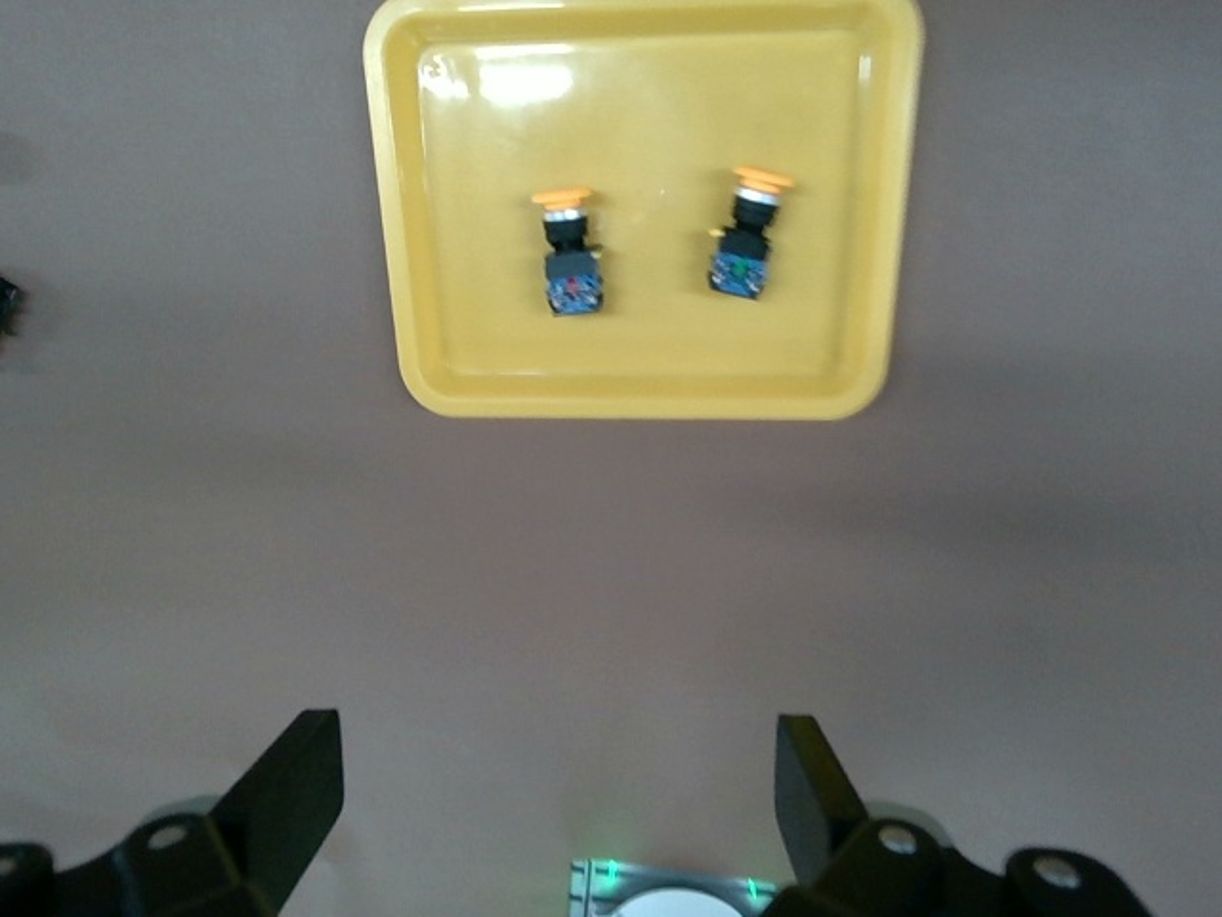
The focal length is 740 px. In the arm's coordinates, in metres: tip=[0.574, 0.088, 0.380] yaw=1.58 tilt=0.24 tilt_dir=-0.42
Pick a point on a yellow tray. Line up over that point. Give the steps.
Yellow tray: at (634, 100)
Going straight down, the gripper lands at: (648, 366)
Error right in the image ≈ -0.009 m
Error up in the image ≈ 0.174 m
Image right, in the arm's axes = (cos(yaw), sin(yaw)) = (cos(1.58), sin(1.58)) = (-0.009, 1.000)
Image up, in the arm's axes = (-sin(yaw), cos(yaw)) = (-1.000, -0.009)
Move = error right · image right + error up · image up = -0.009 · (-0.009, 1.000) + 0.174 · (-1.000, -0.009) = (-0.174, -0.011) m
Target = tip + move = (0.574, 0.088) + (-0.174, -0.011) = (0.400, 0.077) m
Distance to move = √((-0.174)² + (-0.011)²) = 0.174 m
Lined up before the move (within 0.02 m)? 0.174 ≥ 0.02, so no
